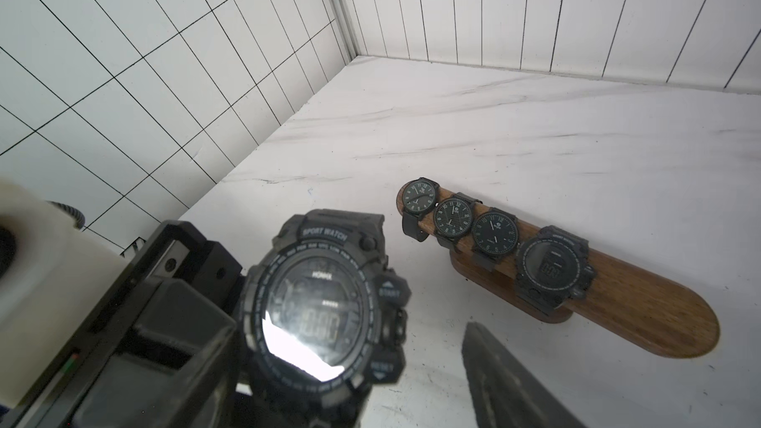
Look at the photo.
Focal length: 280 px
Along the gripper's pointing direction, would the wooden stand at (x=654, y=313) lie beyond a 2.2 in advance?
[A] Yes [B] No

[A]

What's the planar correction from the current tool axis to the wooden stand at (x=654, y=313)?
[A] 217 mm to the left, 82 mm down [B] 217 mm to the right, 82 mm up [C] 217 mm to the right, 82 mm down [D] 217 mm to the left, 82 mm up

[C]

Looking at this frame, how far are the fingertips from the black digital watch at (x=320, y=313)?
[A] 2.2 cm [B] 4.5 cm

[A]

